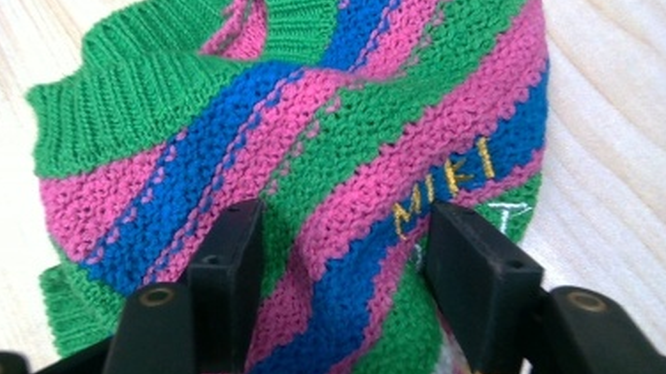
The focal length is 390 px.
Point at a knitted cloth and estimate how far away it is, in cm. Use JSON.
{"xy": [342, 101], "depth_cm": 7.9}
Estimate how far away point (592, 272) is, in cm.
11.1
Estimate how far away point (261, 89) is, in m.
0.08
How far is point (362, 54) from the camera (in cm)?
9.6
